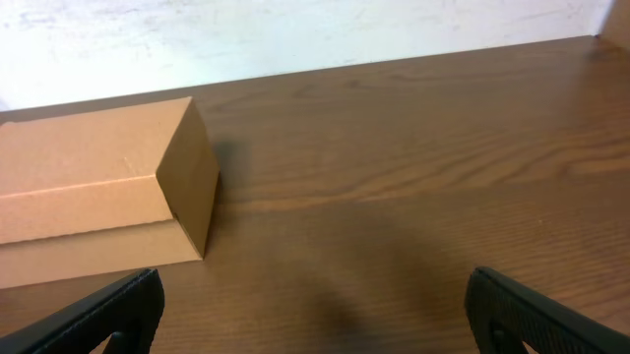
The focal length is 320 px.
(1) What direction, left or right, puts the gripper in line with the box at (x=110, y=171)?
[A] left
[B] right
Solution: [A]
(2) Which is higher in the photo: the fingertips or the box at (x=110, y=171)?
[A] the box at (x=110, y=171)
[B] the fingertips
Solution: [A]
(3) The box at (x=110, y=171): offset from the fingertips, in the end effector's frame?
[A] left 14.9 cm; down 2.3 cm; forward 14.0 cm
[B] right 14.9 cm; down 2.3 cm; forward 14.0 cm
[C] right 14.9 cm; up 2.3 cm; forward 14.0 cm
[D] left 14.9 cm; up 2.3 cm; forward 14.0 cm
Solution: [A]
